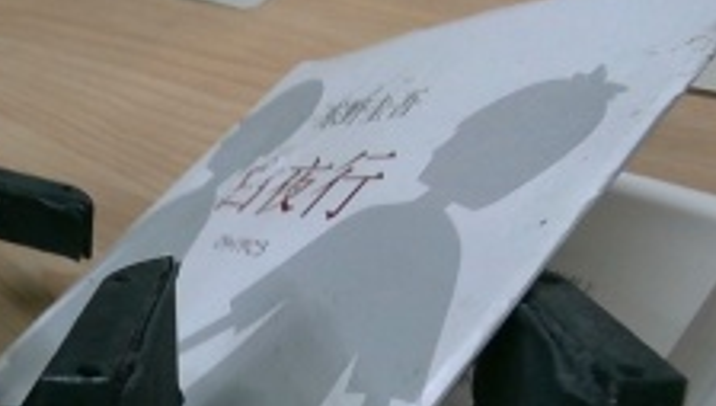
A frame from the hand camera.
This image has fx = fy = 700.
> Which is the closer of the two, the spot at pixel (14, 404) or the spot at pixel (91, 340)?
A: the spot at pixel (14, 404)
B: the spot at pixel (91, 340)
B
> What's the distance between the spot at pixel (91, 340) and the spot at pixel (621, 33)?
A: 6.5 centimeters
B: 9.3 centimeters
B
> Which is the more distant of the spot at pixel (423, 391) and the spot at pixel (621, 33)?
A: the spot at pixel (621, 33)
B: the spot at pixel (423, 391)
A
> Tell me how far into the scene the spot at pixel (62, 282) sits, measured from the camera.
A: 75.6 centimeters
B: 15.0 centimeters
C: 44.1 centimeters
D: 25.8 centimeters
D
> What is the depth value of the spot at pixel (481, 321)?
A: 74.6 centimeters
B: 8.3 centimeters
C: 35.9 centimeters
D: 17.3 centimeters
B
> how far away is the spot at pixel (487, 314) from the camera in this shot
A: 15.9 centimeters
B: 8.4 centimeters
B
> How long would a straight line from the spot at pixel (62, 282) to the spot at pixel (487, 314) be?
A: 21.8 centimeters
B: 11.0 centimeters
A
